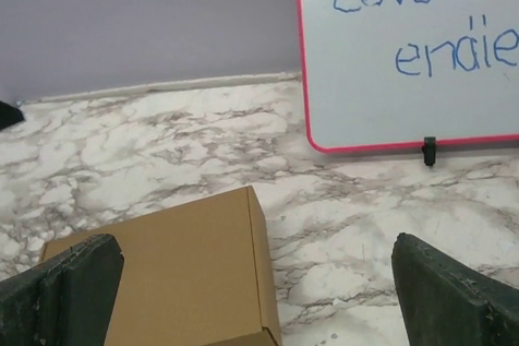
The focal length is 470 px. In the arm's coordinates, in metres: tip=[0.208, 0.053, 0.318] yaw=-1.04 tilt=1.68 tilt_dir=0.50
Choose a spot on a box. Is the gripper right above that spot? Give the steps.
Box: pixel (192, 329)
Going straight down, the gripper lands: below the image
Gap right in the image ≈ -0.136 m
Gap up in the image ≈ 0.123 m
Image right, in the arm's axes = (cos(yaw), sin(yaw)) = (cos(-1.04), sin(-1.04)) = (0.506, -0.862)
Image up, in the arm's axes = (-sin(yaw), cos(yaw)) = (0.862, 0.506)
Move = gap right * image right + gap up * image up = -0.136 * (0.506, -0.862) + 0.123 * (0.862, 0.506) = (0.037, 0.179) m
Goal = tip + move = (0.208, 0.053) + (0.037, 0.179) = (0.245, 0.232) m
Length of the move = sqrt(0.037^2 + 0.179^2) = 0.183 m
Lined up (within 0.02 m)? 0.183 >= 0.02, so no
